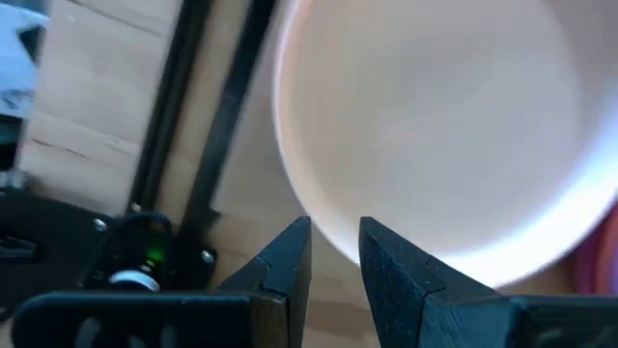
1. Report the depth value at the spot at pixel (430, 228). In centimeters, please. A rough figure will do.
About 18 centimeters.
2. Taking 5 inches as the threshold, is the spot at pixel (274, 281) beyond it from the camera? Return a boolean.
False
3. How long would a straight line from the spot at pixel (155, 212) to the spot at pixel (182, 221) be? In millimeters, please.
About 27 millimeters.
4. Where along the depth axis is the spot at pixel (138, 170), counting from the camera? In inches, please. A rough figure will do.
About 12 inches.
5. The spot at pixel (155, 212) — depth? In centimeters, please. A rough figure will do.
About 32 centimeters.
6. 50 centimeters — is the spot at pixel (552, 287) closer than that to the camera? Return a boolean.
True
